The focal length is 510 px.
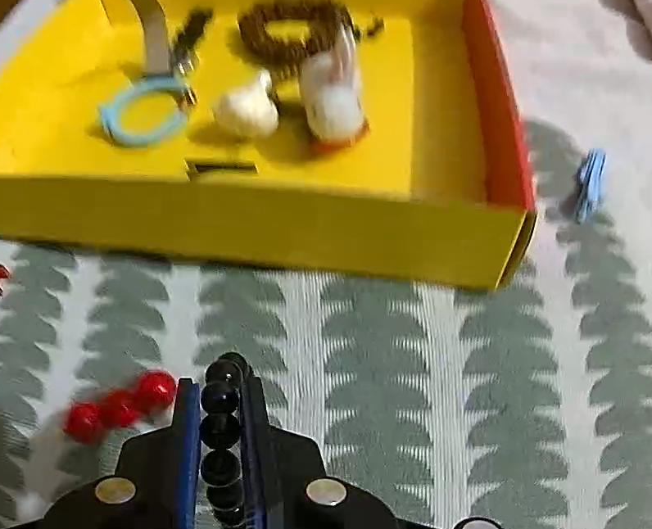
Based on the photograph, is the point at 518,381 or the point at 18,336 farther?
the point at 18,336

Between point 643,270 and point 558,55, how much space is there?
0.636 feet

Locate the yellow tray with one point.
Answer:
(228,226)

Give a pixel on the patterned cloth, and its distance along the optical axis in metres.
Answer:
(391, 363), 0.224 metres

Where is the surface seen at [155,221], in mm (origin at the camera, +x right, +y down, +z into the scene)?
(-81, -21, 232)

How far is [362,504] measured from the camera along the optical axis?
7.4 centimetres

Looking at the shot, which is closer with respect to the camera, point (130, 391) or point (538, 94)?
point (130, 391)

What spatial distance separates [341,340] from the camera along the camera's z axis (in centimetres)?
23.1

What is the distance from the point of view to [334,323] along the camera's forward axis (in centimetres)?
23.4

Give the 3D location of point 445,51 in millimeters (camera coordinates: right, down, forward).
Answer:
(94, -154, 345)

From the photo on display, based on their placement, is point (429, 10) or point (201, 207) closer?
point (201, 207)

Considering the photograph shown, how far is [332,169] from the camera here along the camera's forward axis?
0.28 metres

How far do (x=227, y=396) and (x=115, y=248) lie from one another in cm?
19.3

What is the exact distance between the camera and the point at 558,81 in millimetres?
330

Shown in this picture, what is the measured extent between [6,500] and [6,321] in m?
0.11

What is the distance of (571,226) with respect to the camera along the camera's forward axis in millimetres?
257

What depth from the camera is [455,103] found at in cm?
30.8

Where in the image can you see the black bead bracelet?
(224, 439)

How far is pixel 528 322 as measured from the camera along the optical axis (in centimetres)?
23.0

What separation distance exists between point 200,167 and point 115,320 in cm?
9.8
